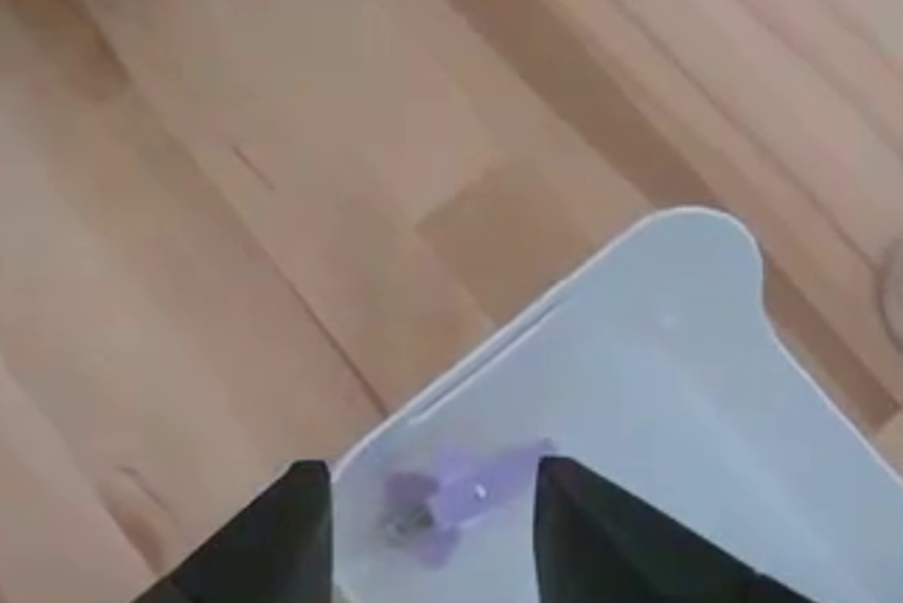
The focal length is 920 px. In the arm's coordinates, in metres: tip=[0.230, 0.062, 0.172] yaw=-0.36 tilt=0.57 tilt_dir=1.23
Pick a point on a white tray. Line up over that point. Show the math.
White tray: at (699, 478)
Where the gripper would land: (394, 525)
Offset right in the picture ≈ 0.100 m
Offset up in the picture ≈ 0.015 m
Picture right, in the arm's axes = (cos(yaw), sin(yaw)) = (cos(-0.36), sin(-0.36)) = (0.936, -0.352)
Picture up, in the arm's axes = (-sin(yaw), cos(yaw)) = (0.352, 0.936)
Move = offset right · picture right + offset up · picture up = 0.100 · (0.936, -0.352) + 0.015 · (0.352, 0.936) = (0.099, -0.021) m
Target = tip + move = (0.230, 0.062) + (0.099, -0.021) = (0.329, 0.041) m
Length of the move = √(0.099² + (-0.021)²) = 0.101 m
Already lined up (within 0.02 m)? 0.101 ≥ 0.02, so no
